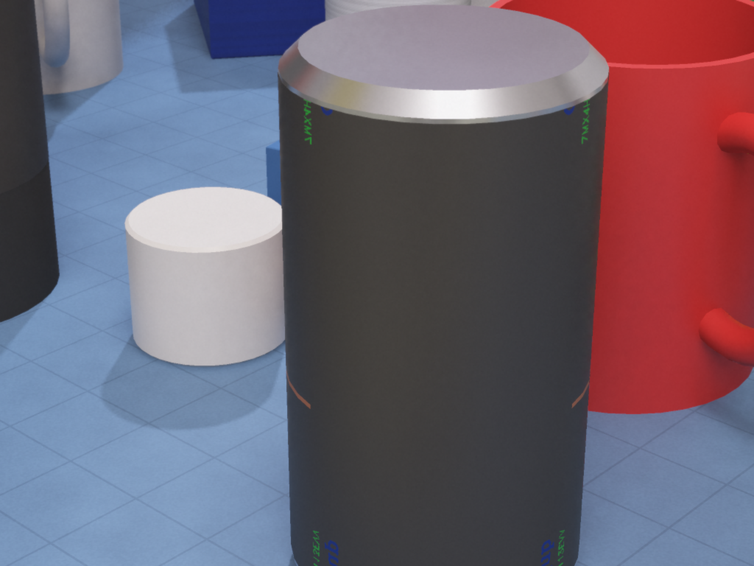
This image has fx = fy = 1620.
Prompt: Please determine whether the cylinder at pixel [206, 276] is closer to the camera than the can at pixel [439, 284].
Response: No

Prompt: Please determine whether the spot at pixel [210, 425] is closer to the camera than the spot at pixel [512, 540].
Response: No

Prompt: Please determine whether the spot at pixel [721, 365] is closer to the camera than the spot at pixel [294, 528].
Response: No

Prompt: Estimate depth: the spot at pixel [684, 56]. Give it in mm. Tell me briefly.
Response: I'd estimate 465 mm.

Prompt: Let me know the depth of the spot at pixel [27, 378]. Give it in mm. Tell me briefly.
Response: 451 mm, roughly.

